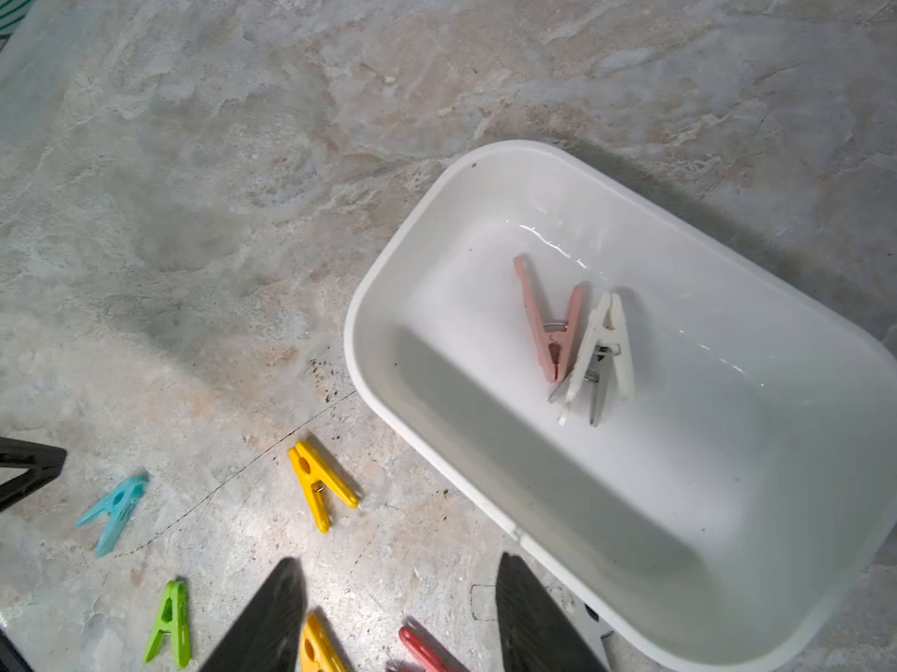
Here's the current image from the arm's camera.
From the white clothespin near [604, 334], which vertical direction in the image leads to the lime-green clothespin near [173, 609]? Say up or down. down
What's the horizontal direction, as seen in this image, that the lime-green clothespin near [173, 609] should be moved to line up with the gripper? right
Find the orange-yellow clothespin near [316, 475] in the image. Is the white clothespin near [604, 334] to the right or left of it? right
